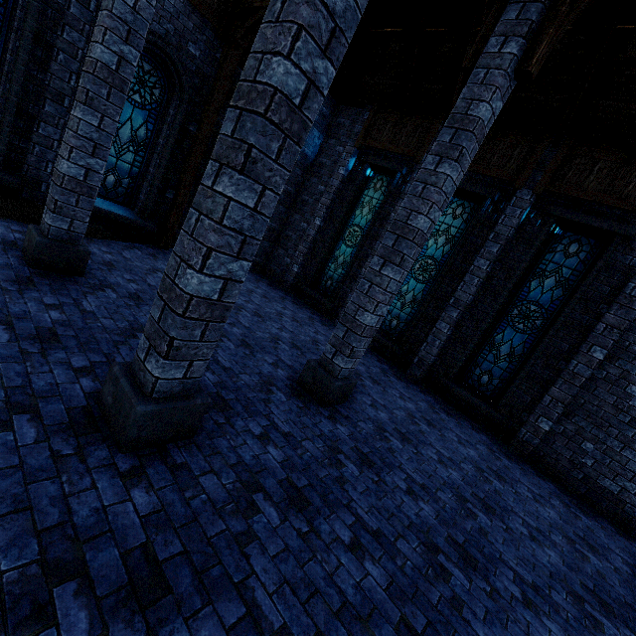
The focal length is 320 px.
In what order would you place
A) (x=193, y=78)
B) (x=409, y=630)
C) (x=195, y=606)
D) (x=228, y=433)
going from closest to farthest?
(x=195, y=606) < (x=409, y=630) < (x=228, y=433) < (x=193, y=78)

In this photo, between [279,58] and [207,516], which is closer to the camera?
[279,58]

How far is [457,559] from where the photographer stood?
138 inches

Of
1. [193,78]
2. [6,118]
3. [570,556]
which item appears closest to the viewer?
[570,556]

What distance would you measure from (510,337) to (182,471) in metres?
8.36

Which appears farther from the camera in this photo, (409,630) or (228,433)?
(228,433)

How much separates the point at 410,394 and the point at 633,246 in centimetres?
583

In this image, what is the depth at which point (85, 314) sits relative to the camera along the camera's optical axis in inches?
176

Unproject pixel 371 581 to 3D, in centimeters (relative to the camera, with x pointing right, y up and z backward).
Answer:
(46, -230, -277)

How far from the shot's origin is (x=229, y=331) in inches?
248

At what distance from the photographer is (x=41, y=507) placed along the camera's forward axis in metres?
2.13

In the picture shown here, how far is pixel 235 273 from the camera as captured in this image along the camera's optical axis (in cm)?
273

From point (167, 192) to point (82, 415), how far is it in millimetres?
8114

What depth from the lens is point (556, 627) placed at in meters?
3.28

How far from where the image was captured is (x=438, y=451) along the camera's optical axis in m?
5.77

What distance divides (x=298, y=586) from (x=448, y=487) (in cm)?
322

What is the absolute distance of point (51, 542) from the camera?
1.99m

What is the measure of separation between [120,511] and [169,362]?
1126 mm

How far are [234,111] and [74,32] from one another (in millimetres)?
7383

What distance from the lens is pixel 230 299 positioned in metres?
2.82

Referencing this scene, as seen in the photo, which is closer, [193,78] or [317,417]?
[317,417]

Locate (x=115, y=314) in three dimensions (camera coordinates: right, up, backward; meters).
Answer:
(-3.09, 0.05, -4.86)

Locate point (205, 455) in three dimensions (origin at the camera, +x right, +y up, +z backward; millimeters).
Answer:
(-1128, -1376, -3180)
